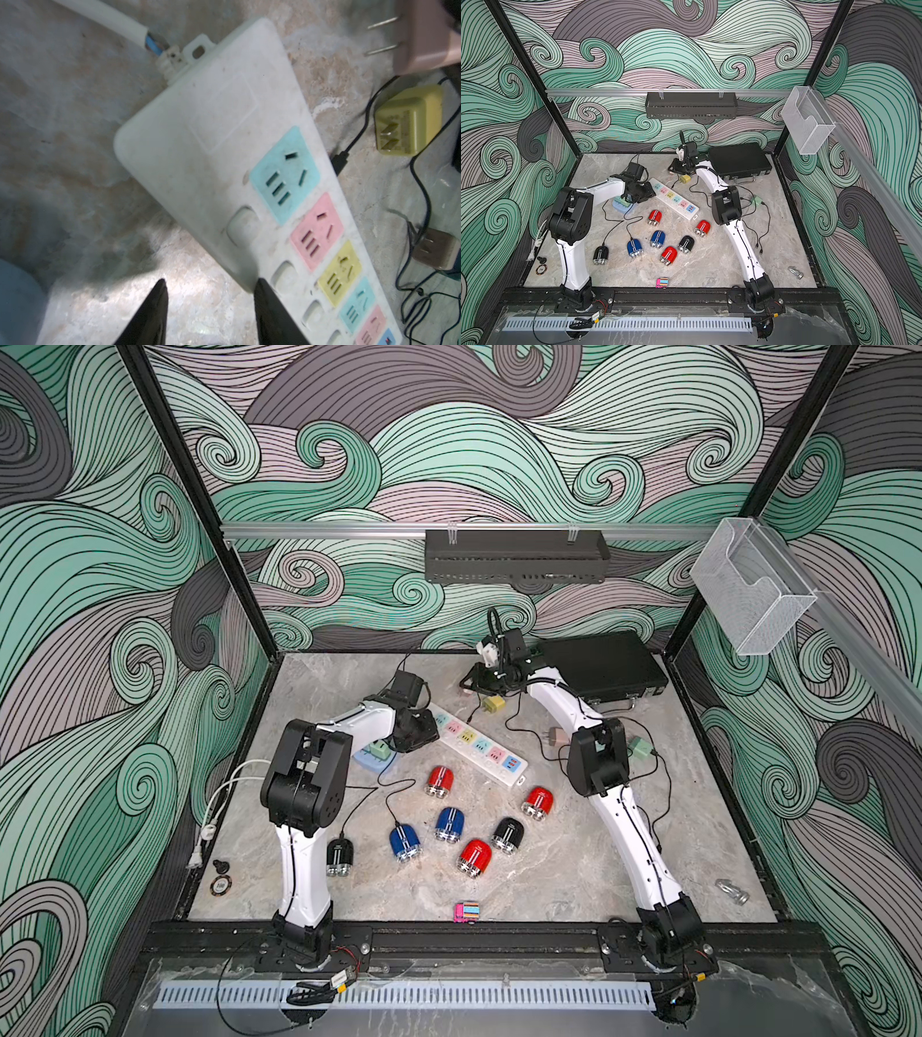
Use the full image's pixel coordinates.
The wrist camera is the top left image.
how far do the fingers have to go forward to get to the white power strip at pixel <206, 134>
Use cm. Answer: 1.1
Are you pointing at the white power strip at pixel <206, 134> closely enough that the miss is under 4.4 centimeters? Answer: No.
